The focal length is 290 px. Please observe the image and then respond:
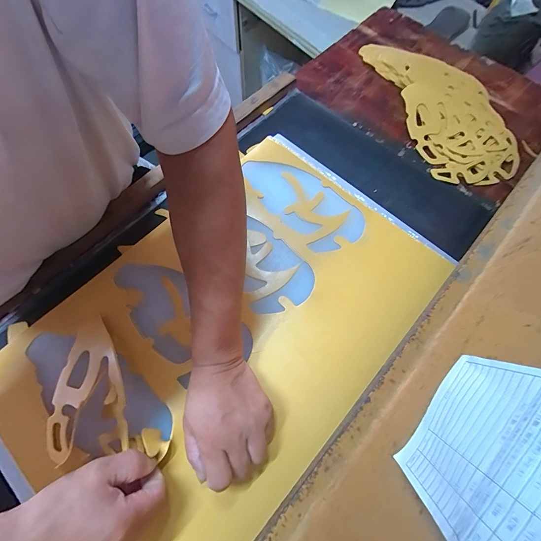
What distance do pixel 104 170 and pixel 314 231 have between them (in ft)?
0.957

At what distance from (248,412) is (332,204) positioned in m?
0.327

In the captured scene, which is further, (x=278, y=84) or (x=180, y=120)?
(x=278, y=84)

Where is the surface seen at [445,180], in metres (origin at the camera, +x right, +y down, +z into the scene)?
(0.315, -0.162, 0.527)

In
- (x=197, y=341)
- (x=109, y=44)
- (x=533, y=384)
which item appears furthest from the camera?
(x=197, y=341)

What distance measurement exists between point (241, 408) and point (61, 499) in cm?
16.9

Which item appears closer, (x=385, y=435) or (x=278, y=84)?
(x=385, y=435)

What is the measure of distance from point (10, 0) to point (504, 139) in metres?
0.696

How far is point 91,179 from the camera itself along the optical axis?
344mm

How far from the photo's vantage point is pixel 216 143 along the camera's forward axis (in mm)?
241

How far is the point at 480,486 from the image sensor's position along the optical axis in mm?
137

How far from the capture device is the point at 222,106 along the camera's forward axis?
240 mm

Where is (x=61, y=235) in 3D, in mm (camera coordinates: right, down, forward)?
(-281, -47, 394)

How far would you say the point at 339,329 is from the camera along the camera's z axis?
421 mm

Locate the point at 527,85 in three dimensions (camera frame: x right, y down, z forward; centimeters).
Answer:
(50.5, -36.3, 57.6)

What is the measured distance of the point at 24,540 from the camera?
229 millimetres

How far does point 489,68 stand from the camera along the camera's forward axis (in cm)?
61.6

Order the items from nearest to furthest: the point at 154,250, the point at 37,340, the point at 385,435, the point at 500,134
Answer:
the point at 385,435 < the point at 37,340 < the point at 154,250 < the point at 500,134

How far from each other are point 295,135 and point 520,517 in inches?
23.37

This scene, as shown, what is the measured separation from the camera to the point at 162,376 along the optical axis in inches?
14.77

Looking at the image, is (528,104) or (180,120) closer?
(180,120)

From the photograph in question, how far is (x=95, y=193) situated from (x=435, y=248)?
0.486 meters

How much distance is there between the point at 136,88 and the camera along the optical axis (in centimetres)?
19.9
